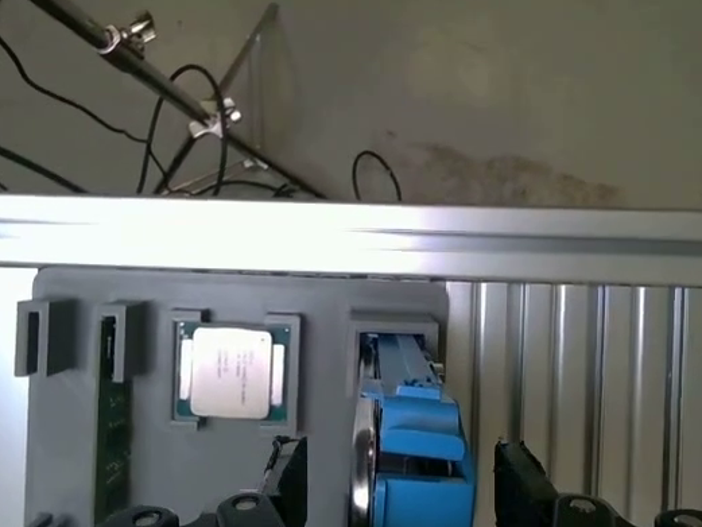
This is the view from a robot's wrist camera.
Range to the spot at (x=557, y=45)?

43 inches

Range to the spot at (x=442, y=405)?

4 inches

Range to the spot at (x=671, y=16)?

42 inches

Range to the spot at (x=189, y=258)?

11 inches

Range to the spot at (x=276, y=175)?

41 inches

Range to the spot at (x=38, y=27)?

44 inches

